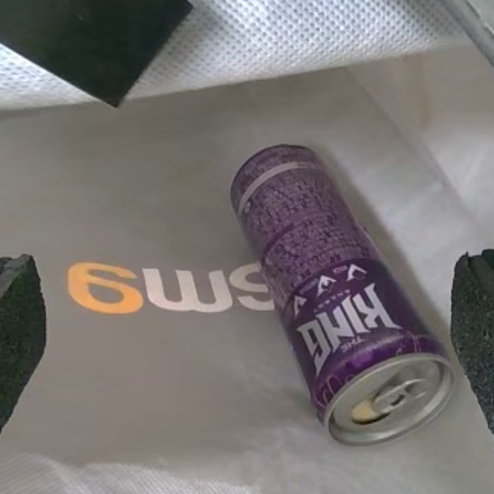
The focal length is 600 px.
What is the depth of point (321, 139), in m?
0.407
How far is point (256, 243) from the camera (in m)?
0.326
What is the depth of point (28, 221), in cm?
36.5
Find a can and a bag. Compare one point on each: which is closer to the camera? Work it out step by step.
Can: pixel (377, 370), depth ≈ 24.0 cm
Bag: pixel (139, 254), depth ≈ 35.0 cm
Depths: 24.0 < 35.0
Answer: can
